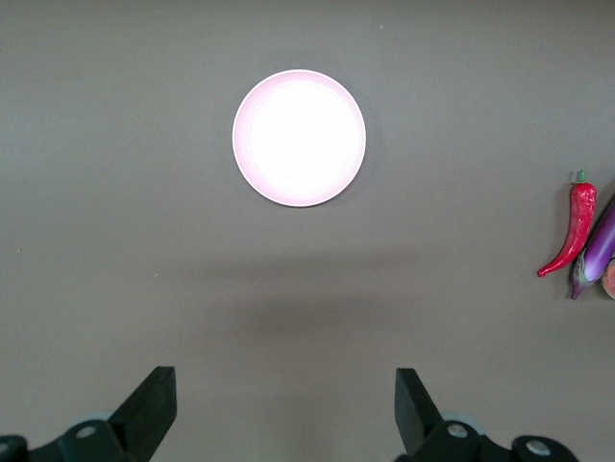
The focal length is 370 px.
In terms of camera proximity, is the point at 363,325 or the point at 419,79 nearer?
the point at 419,79

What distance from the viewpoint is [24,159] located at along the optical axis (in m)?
0.574

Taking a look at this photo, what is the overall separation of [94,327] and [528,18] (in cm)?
83.2

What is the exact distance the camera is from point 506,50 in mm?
551

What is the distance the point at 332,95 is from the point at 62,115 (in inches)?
16.23

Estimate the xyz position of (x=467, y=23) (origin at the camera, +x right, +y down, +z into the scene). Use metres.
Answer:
(0.232, -0.312, 0.545)

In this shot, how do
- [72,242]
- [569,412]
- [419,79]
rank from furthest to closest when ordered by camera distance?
[569,412], [72,242], [419,79]

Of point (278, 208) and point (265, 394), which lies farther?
point (265, 394)

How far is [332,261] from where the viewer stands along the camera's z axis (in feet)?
1.970

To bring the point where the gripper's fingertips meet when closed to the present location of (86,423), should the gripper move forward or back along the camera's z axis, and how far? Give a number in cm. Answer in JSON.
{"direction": "back", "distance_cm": 6.1}

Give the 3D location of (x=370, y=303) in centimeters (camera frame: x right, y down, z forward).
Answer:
(9.8, 11.2, 61.2)

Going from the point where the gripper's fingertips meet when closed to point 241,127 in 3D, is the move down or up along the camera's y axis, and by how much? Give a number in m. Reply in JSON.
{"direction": "up", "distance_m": 0.222}

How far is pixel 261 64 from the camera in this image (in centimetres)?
55.3

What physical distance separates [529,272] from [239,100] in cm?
53.8

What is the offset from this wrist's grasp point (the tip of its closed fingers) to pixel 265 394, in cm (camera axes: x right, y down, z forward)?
(-6.7, 21.0, 47.3)

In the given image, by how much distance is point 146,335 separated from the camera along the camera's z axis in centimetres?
61.9

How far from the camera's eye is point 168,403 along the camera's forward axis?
14.5 cm

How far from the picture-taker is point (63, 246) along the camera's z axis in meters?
0.595

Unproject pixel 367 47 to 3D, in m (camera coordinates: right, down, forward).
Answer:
(0.085, -0.278, 0.550)

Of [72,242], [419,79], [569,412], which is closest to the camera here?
[419,79]

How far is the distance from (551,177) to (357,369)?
43.8 centimetres

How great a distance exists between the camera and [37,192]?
582 mm

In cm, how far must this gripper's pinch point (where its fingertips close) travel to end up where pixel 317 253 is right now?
43.6

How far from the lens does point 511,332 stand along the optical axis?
62.1cm

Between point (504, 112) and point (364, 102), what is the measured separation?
21.4 cm

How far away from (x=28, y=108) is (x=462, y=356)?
797 mm

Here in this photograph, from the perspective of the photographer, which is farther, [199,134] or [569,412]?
[569,412]
